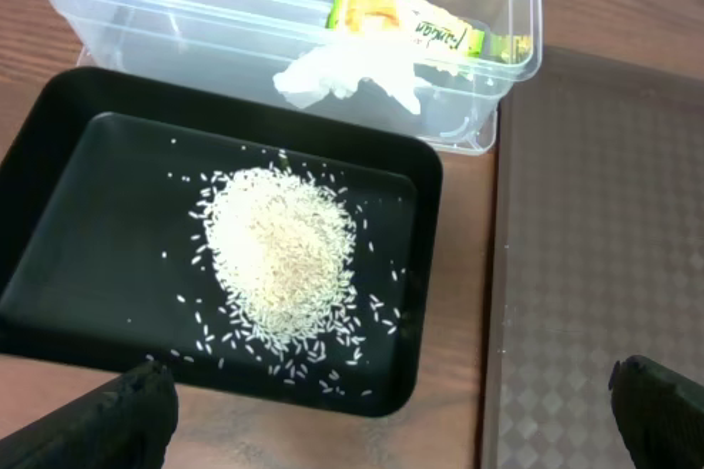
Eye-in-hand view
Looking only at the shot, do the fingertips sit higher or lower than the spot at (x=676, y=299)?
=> lower
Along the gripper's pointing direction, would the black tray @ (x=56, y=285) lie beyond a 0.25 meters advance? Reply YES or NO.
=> NO
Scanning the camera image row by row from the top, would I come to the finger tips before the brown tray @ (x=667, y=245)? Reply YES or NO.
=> NO
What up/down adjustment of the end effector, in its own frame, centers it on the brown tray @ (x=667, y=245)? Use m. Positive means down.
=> 0.112
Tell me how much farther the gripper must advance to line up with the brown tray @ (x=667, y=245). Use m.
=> 0.258
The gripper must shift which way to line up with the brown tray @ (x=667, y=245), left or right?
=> right
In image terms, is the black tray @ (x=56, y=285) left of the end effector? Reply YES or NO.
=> YES
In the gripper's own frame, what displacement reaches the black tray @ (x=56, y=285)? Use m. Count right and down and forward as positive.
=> (-0.214, 0.094, 0.173)
